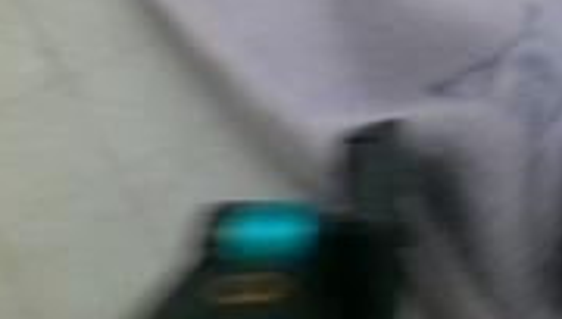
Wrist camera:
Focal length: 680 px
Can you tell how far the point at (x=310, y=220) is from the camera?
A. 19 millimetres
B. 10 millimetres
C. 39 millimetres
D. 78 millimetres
D
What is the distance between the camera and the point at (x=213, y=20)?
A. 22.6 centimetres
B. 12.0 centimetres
B
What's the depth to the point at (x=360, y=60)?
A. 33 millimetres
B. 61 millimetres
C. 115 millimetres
C
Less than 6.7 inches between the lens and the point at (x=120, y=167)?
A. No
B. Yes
B
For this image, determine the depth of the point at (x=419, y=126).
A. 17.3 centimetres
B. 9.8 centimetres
B
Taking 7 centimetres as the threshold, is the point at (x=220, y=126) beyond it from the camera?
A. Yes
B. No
A
